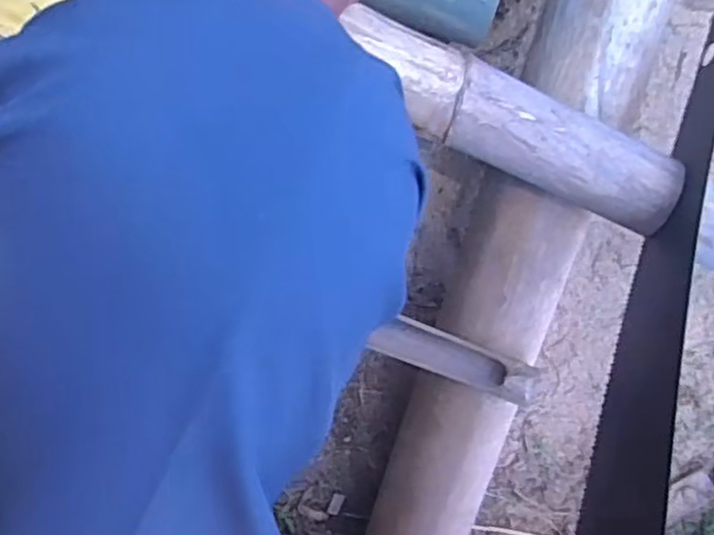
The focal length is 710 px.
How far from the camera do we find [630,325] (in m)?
0.46

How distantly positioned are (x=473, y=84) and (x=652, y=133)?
0.28 m

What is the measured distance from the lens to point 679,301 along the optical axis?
0.42 metres

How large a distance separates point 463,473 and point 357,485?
12.8 centimetres

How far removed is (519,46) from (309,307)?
50.8cm

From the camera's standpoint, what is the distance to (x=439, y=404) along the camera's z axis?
0.57m

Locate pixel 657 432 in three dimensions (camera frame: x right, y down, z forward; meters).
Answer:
(0.174, 0.096, 0.397)

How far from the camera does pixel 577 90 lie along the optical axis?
0.50 m

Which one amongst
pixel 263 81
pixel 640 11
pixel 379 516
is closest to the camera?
pixel 263 81

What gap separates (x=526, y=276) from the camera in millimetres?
533

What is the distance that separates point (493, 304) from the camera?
1.775 feet

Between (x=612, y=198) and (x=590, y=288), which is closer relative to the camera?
(x=612, y=198)

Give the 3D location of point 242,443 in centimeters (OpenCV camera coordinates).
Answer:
(-3.0, 4.7, 18.8)

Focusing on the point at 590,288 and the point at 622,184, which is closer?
the point at 622,184

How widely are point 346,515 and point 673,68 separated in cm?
51.8

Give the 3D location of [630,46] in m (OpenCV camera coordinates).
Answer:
(0.193, -0.155, 0.493)

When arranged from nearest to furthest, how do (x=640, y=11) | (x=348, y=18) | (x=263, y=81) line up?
1. (x=263, y=81)
2. (x=348, y=18)
3. (x=640, y=11)

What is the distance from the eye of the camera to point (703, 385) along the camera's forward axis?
671 millimetres

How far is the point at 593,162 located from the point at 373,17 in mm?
168

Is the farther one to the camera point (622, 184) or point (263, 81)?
point (622, 184)

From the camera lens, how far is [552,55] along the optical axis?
51.2cm

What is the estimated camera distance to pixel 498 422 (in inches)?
22.62

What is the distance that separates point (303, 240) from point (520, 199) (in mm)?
356
